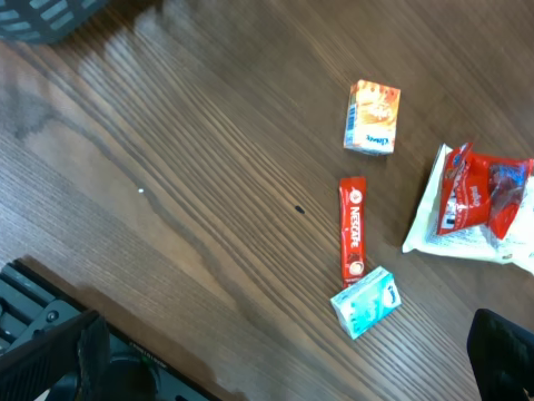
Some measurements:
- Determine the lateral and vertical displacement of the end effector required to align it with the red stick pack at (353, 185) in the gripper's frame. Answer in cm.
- 7.4 cm to the right, 9.3 cm down
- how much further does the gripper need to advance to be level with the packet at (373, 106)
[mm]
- ~333 mm
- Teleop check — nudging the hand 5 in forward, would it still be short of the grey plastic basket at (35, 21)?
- yes
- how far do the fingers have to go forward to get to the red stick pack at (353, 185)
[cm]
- ~30.8 cm
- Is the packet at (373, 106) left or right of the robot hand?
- right
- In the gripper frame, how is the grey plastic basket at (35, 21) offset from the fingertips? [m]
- 0.190 m to the left, 0.075 m up, 0.229 m forward
